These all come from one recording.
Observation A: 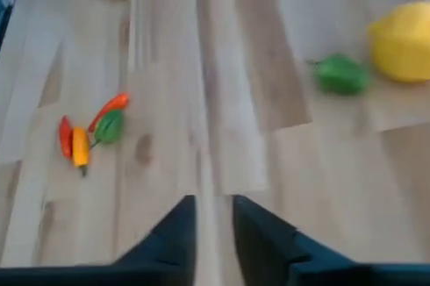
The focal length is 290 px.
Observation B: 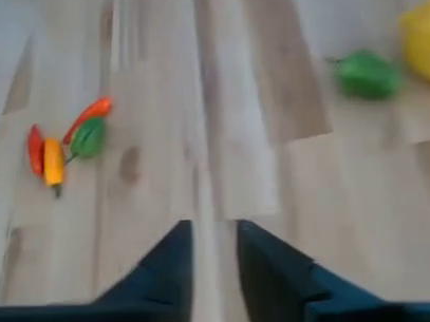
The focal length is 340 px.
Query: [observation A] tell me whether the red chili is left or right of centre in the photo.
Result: left
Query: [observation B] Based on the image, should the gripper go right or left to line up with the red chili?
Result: left
